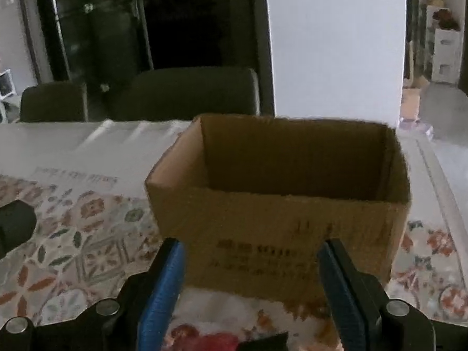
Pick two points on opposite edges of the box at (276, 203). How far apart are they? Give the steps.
Real span ~ 20.1 cm
Opposite edges: (272, 299), (281, 118)
Span in the image = sqrt((281 - 272)**2 + (299 - 118)**2) = 181 px
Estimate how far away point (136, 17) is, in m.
1.524
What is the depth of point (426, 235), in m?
0.381
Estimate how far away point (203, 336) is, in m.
0.281
